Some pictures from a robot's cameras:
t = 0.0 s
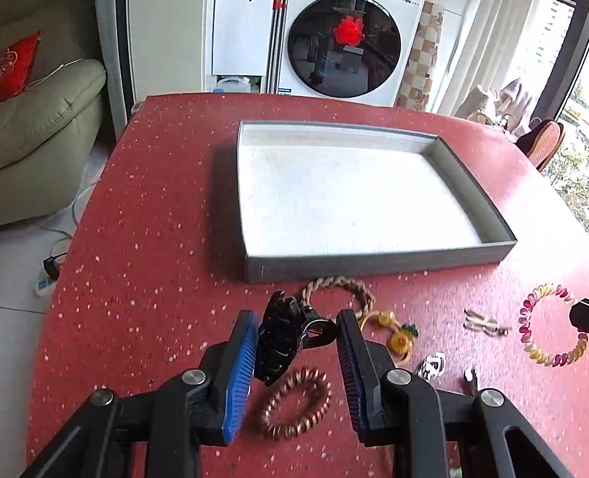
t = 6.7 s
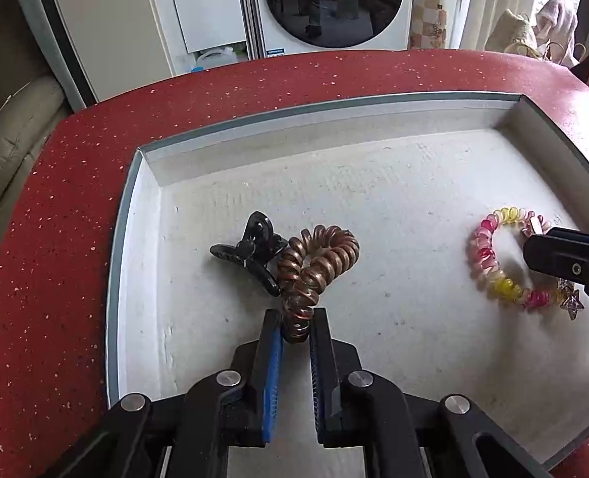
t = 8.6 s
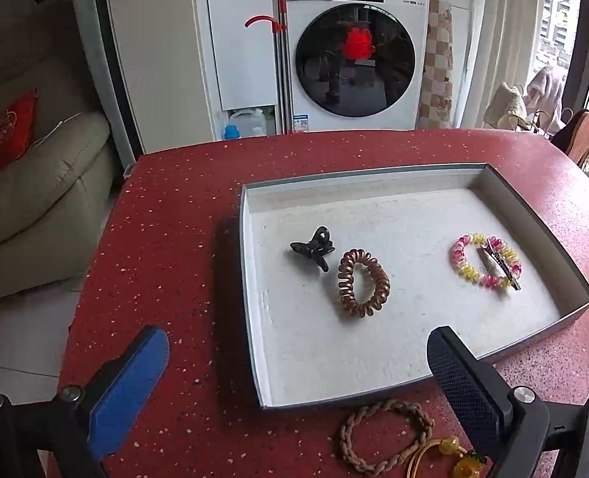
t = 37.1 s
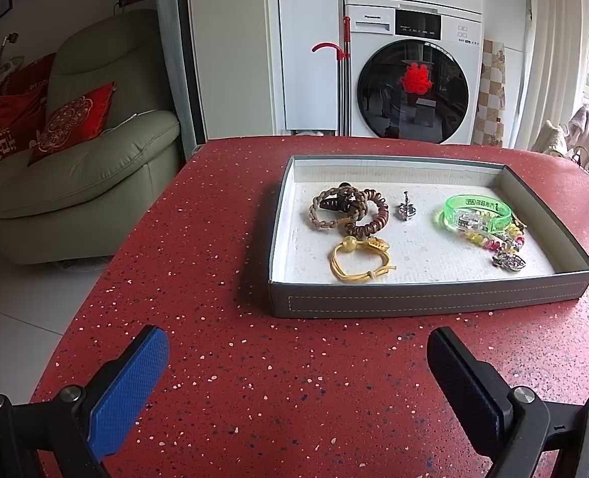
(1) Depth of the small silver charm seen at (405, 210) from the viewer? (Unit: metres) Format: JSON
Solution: {"answer_m": 0.312}
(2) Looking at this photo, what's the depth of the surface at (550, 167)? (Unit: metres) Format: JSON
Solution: {"answer_m": 0.431}
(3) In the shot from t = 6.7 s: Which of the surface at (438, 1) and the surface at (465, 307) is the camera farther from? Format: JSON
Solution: {"answer": "surface at (438, 1)"}
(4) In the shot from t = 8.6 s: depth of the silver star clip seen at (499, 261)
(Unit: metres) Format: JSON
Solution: {"answer_m": 0.240}
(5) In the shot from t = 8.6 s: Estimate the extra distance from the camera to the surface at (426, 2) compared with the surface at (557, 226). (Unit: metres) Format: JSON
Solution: {"answer_m": 0.612}
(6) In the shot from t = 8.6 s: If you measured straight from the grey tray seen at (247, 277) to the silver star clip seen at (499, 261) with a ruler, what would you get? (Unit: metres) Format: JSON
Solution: {"answer_m": 0.222}
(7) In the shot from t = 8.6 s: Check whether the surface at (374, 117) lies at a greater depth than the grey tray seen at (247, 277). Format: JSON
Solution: {"answer": true}
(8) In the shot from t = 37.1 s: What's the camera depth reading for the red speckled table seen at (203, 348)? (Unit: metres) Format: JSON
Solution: {"answer_m": 0.206}
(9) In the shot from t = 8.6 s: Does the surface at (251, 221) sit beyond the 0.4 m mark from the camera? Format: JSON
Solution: {"answer": false}
